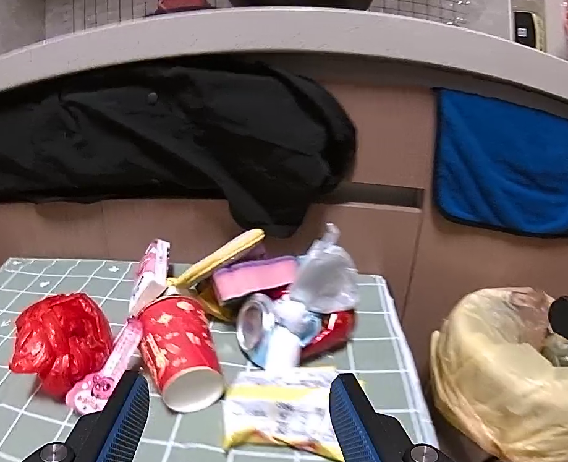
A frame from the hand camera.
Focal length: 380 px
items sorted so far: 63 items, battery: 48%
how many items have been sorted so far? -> 63 items
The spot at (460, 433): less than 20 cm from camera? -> nope
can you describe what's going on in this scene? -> a messy pile of wrappers, bags, a can and a patterned paper cup sits on a green tiled surface in front of the gripper. a bin with a pale yellowish liner stands to the right. behind it all are brownish panels with black fabric and a blue cloth hanging on them.
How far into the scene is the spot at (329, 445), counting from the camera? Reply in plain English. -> Around 23.7 cm.
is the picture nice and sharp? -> not really, it's a bit soft and grainy, though the main things are still easy to make out.
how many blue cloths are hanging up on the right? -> just one
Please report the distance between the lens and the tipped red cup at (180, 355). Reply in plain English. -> The camera is 26.5 cm from the tipped red cup at (180, 355).
